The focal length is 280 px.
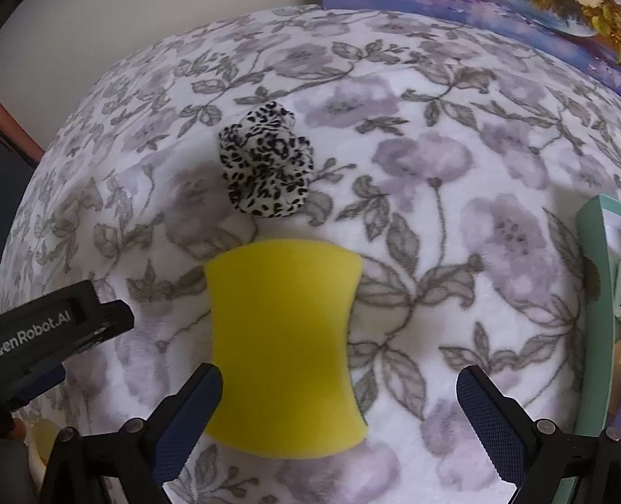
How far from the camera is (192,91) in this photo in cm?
24.7

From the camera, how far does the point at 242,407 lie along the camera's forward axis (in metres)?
0.102

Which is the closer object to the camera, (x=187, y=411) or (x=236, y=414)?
(x=187, y=411)

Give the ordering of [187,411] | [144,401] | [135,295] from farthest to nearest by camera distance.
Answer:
[135,295], [144,401], [187,411]

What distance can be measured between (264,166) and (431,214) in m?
0.097

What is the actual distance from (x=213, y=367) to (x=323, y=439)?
0.052m

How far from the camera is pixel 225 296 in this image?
0.396 ft

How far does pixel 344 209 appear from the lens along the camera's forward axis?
16.1 centimetres

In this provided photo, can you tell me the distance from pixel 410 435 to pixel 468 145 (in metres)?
0.185

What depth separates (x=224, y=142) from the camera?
16.8 cm

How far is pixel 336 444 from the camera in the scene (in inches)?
3.70

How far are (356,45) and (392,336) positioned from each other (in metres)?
0.276

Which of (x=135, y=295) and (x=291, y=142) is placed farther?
(x=135, y=295)

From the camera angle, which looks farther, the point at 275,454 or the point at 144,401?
the point at 144,401

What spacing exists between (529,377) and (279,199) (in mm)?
168

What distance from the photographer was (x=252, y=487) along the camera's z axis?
112 millimetres

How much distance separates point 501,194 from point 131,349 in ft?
0.863

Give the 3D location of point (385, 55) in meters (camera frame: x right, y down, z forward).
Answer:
(0.065, -0.193, 0.217)

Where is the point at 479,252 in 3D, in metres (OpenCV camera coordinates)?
(0.094, -0.002, 0.138)

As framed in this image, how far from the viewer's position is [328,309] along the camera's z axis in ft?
0.377

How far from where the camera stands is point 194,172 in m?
0.194

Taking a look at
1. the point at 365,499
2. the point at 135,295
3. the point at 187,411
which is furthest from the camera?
the point at 135,295

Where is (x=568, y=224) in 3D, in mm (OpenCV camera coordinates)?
(172, -25, 131)
